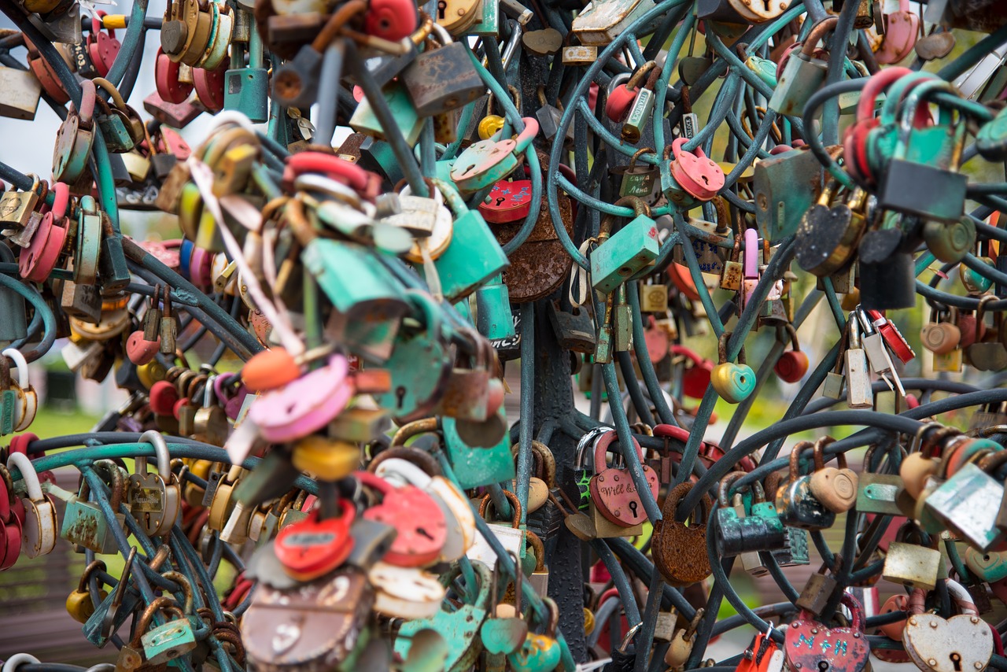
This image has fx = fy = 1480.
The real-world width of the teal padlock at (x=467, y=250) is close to fifty-four millimetres.
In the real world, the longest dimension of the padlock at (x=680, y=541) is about one hundred nine millimetres.
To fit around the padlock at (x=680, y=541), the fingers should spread fifty-eight millimetres.
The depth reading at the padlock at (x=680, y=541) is one thousand six hundred millimetres.
